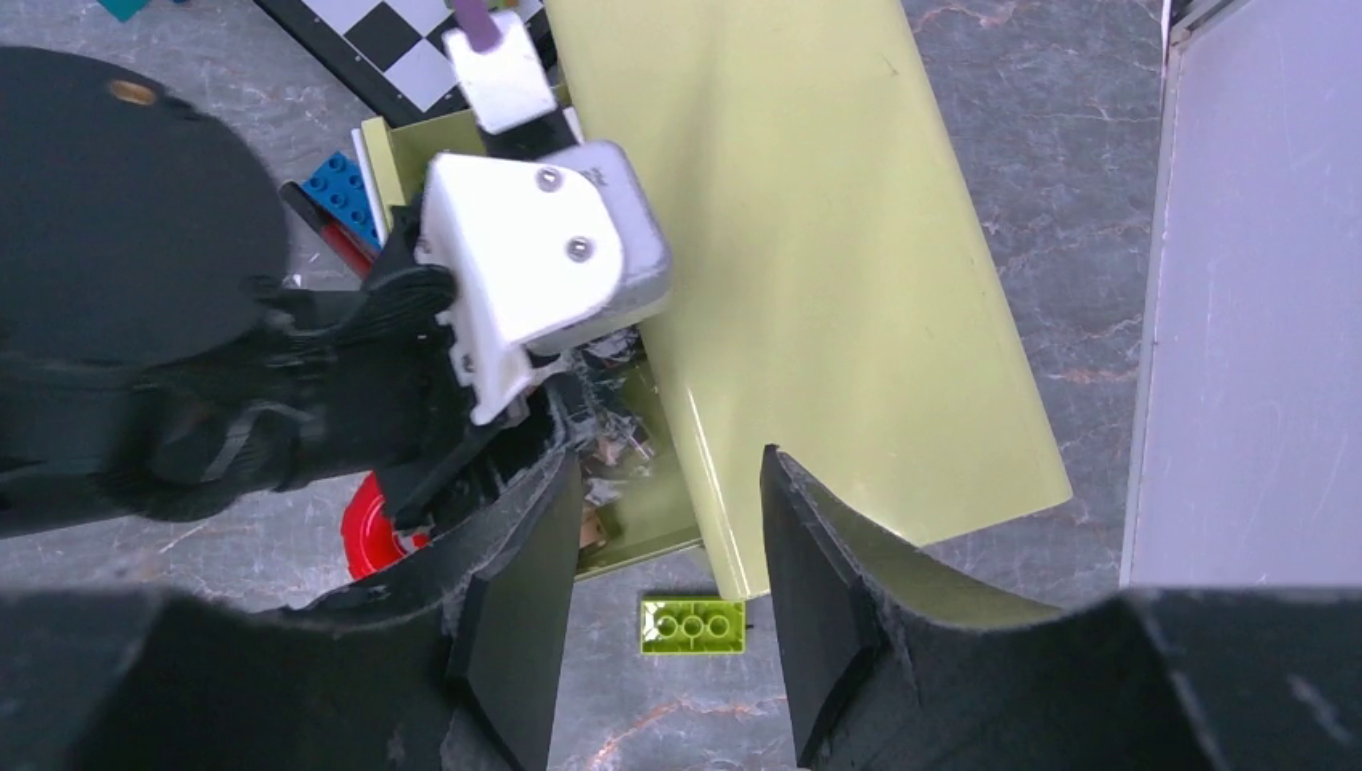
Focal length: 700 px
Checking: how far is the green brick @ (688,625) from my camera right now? 17.1in
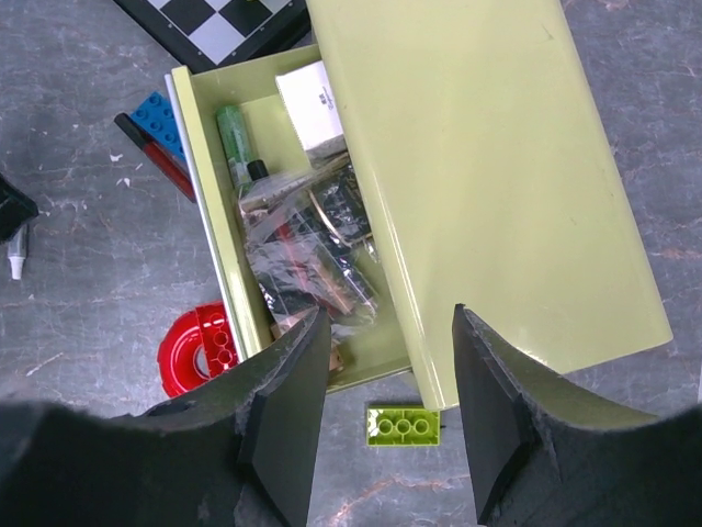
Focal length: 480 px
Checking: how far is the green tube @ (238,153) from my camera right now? 14.0in
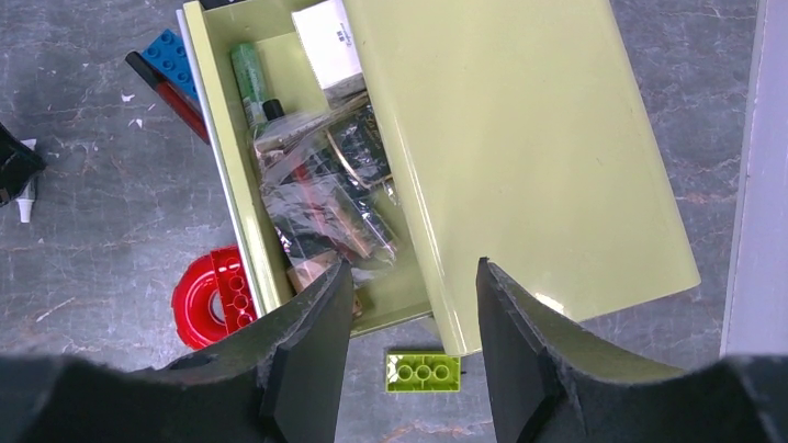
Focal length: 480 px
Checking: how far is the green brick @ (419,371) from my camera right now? 16.5in
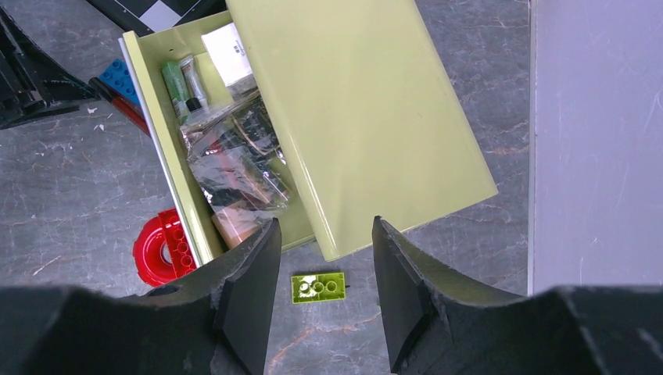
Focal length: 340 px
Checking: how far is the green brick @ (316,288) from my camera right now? 16.3in
